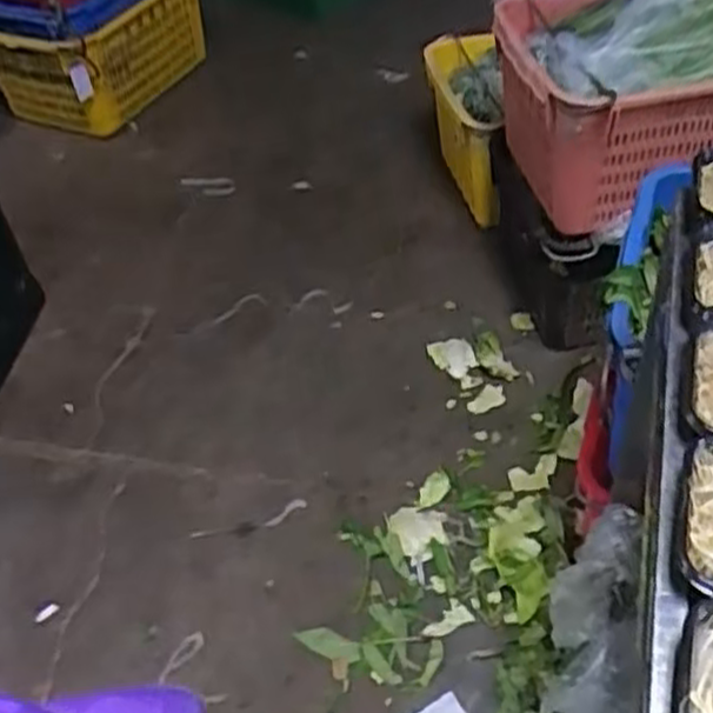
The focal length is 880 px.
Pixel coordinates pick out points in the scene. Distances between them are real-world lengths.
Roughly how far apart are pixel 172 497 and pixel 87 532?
16.1 centimetres

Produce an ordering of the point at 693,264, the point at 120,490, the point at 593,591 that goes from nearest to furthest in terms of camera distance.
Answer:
the point at 693,264
the point at 593,591
the point at 120,490

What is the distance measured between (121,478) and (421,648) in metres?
0.680

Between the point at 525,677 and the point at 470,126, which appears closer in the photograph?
the point at 525,677

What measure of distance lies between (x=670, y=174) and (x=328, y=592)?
0.862 metres

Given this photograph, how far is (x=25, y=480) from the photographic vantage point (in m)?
1.763

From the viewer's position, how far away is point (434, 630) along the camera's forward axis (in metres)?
1.419

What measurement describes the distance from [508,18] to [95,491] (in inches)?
46.66

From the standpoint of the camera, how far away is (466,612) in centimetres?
142.6

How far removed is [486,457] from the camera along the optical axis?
65.59 inches

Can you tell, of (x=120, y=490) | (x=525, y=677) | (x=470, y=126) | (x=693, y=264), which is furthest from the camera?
(x=470, y=126)

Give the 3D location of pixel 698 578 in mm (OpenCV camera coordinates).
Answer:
(204, 132, 506)

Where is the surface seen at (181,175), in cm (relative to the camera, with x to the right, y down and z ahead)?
(-49.3, -51.0, 257.6)

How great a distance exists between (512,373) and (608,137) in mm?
546

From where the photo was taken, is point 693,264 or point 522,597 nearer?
point 693,264

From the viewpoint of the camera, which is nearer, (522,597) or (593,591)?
(593,591)

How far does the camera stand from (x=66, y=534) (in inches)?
64.32

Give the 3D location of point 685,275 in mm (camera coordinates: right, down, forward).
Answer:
(271, -66, 714)

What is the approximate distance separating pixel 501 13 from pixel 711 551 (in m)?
1.361

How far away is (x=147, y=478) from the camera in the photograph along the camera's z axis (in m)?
1.724

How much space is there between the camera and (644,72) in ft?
5.086

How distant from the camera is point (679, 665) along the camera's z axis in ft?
1.569

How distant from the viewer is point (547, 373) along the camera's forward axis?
1.830m
